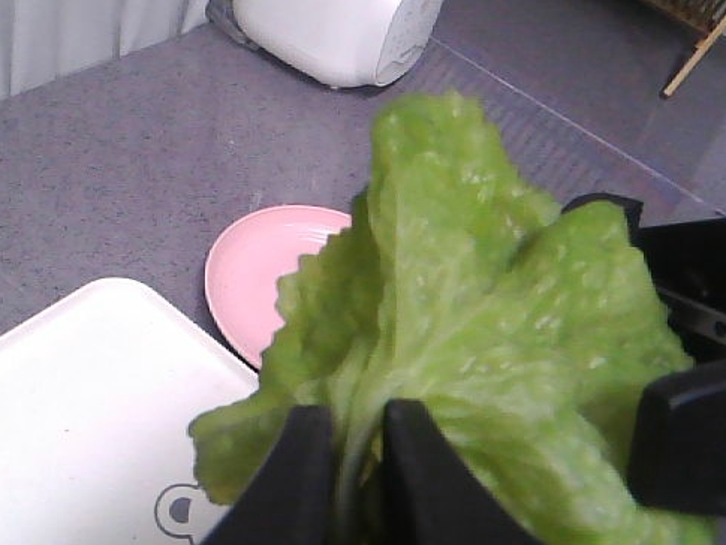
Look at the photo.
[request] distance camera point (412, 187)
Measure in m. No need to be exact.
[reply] ~0.14m.
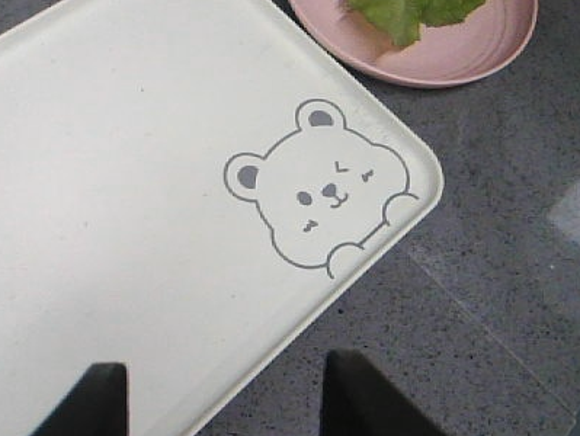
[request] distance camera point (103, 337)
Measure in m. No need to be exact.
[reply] ~0.39m.
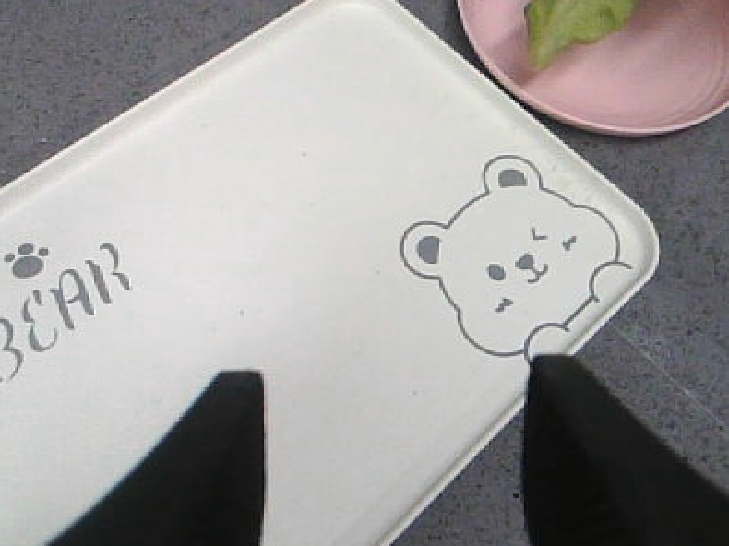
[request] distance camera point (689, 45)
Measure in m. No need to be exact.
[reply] ~0.58m.
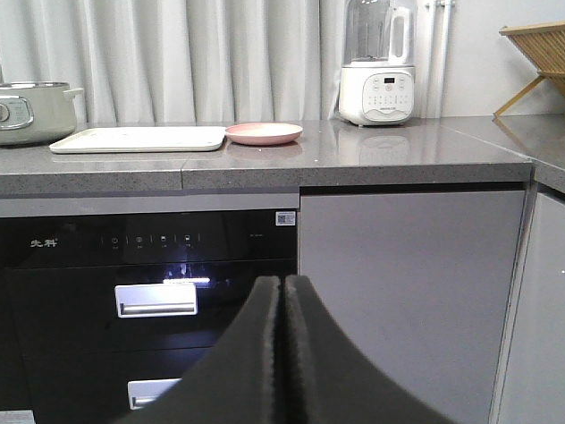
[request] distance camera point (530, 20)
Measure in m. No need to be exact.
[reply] ~1.39m.
